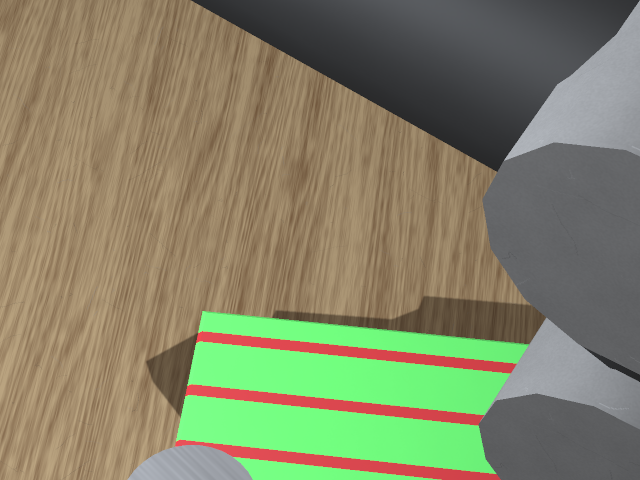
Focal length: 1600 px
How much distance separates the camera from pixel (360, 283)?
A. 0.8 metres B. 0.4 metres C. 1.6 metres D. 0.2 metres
C. 1.6 metres
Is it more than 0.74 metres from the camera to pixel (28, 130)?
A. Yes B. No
A. Yes
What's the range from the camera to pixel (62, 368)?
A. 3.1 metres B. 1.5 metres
B. 1.5 metres
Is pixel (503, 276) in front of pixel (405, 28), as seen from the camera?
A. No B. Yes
A. No
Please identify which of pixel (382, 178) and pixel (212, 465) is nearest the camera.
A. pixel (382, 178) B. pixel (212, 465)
B. pixel (212, 465)
